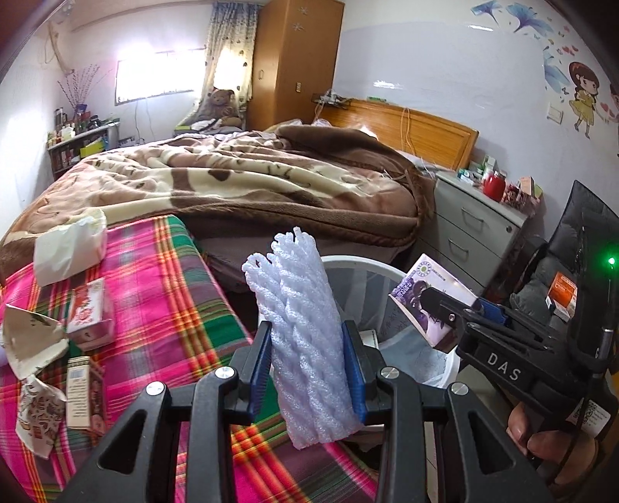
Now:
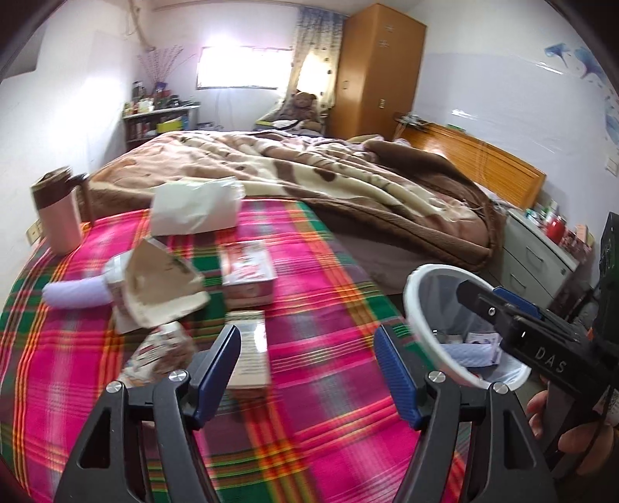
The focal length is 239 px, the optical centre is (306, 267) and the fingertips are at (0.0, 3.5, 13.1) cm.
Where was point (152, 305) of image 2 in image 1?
[25, 360]
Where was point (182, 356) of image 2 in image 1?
[47, 401]
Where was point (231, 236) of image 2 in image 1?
[96, 273]
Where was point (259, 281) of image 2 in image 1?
[89, 325]
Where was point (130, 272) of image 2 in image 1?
[7, 335]
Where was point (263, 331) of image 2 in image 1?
[87, 376]
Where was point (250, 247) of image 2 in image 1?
[92, 288]
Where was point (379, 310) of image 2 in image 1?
[219, 335]
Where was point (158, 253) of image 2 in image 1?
[21, 313]
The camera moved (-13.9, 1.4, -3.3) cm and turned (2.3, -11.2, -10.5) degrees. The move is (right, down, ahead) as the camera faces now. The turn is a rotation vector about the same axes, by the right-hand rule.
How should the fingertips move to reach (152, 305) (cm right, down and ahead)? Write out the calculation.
Match in image 1: (25, 360)
Lens distortion: too large to triangulate
Estimated depth ~ 16.9 cm
Right of the camera ~ -12.9 cm
Down from the camera ~ 3.2 cm
Offset = (right, down, depth) - fingertips = (-12.9, 3.2, 16.9) - (0.0, 3.5, 13.1) = (-12.9, -0.3, 3.8) cm
Between the fingers? no
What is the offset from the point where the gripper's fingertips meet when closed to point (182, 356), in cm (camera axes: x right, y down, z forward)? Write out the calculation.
Match in image 1: (47, 401)
Lens distortion: too large to triangulate
Estimated depth ~ 16.0 cm
Right of the camera ~ -9.7 cm
Down from the camera ~ 7.0 cm
Offset = (right, down, depth) - fingertips = (-9.7, 7.0, 16.0) - (0.0, 3.5, 13.1) = (-9.7, 3.5, 2.9) cm
Between the fingers? no
